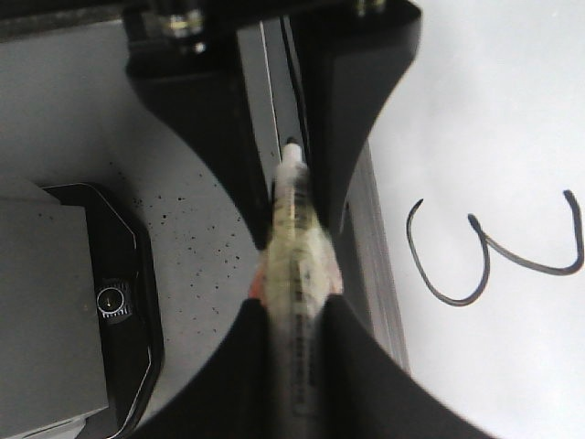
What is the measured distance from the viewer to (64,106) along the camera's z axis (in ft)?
3.609

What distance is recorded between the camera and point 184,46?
81 millimetres

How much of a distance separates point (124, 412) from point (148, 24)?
92.2 cm

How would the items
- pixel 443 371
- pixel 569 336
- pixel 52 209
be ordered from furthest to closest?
1. pixel 52 209
2. pixel 443 371
3. pixel 569 336

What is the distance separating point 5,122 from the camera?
1068 millimetres

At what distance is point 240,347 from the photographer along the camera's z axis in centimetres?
8.8

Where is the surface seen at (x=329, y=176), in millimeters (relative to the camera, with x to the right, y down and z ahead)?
(9, -9, 121)

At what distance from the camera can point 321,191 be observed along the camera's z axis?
0.416ft

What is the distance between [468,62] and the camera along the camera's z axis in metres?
0.238

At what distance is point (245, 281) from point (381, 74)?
3.309ft

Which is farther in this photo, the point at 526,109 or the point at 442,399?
the point at 442,399

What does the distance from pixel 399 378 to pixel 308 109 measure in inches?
3.00

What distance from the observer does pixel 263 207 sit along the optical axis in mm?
126

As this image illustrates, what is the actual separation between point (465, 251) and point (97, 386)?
74.5 cm

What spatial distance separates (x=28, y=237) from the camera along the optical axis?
0.677 metres

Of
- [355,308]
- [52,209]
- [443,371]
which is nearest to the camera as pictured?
[443,371]

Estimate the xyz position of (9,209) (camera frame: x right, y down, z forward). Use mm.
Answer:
(-411, 0, 647)

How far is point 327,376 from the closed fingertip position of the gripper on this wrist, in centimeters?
2.4

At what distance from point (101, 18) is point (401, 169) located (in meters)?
0.201

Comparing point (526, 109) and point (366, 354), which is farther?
point (526, 109)

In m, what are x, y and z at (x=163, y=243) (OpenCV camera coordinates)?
(-0.317, 0.080, 1.067)

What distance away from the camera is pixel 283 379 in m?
0.091

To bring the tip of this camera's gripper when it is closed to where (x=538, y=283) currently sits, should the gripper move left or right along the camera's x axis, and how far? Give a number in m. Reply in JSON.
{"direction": "right", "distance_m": 0.114}

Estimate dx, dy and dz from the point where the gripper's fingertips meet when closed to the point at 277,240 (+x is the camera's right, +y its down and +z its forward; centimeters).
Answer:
(-0.6, -2.3, 0.8)

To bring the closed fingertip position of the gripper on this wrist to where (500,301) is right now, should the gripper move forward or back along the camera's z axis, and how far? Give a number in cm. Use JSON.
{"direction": "forward", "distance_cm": 10.7}

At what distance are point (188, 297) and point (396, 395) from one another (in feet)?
3.370
